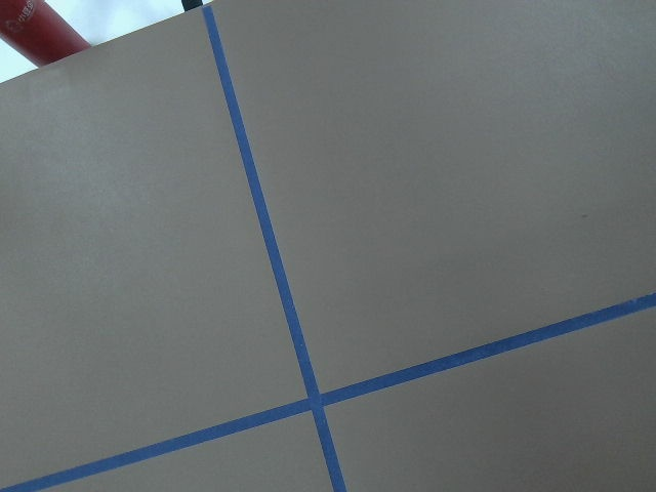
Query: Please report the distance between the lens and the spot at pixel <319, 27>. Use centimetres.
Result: Approximately 45.7 centimetres
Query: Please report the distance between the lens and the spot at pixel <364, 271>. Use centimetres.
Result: Approximately 41.0 centimetres
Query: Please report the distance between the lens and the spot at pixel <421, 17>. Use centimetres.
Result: Approximately 44.4 centimetres
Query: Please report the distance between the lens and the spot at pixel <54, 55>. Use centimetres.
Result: Approximately 55.5 centimetres
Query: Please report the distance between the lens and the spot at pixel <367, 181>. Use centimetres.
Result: Approximately 42.3 centimetres
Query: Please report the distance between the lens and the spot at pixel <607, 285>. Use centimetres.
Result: Approximately 38.2 centimetres
